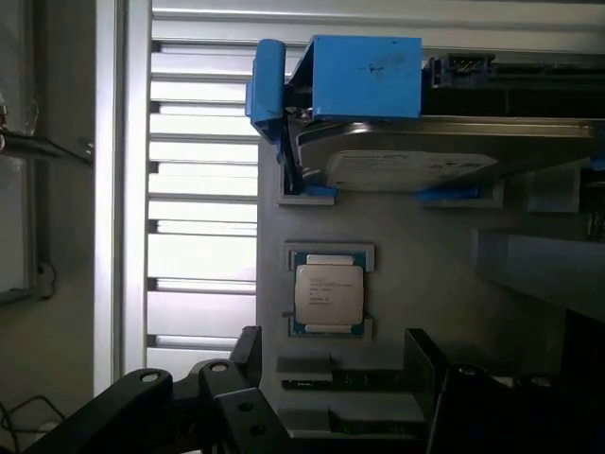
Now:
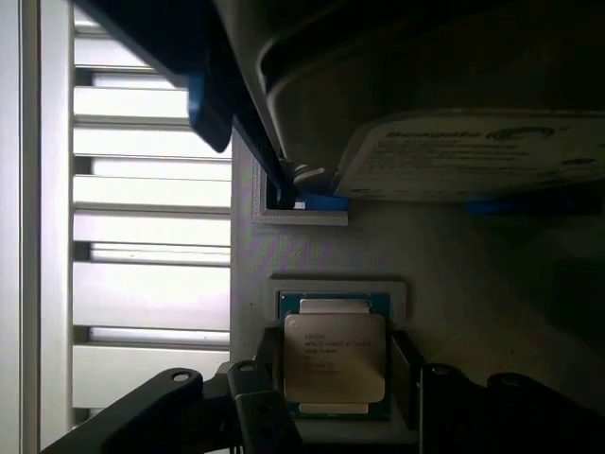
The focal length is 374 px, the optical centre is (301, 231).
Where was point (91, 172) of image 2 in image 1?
[159, 172]
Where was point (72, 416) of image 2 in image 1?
[145, 342]
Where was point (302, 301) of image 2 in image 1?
[308, 256]
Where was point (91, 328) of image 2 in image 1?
[157, 279]
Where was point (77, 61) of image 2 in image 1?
[152, 96]
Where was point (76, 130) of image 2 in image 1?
[151, 143]
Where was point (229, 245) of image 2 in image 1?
[256, 221]
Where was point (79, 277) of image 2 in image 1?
[152, 244]
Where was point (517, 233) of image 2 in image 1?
[451, 211]
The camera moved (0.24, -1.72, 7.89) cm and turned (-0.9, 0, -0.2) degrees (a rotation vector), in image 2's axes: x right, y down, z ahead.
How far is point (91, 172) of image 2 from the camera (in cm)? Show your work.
In image 1: (159, 172)
Lens distortion: small
With the camera's turn undone = (159, 172) rotated by (0.9, 0, 0.2) degrees = (159, 165)
Shift in x = 159 - 91 = 68 px
Pixels from centre = 159 - 301 = -142 px
Depth = (focal length × move right - pixels from centre × move ahead) / shift = (374 × 0.24 - (-142) × 7.89) / 68 = (89.76 - (-1120.38)) / 68 = 1210.14 / 68 = 17.8 cm
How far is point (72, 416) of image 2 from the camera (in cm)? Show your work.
In image 1: (145, 342)
Lens distortion: small
With the camera's turn undone = (145, 342) rotated by (0.9, 0, 0.2) degrees = (145, 335)
Shift in y = 335 - 416 = -81 px
Pixels from centre = 335 - 231 = 104 px
Depth = (focal length × move down - pixels from centre × move ahead) / shift = (374 × (-1.72) - 104 × 7.89) / (-81) = (-643.28 - 820.56) / (-81) = -1463.84 / (-81) = 18.1 cm
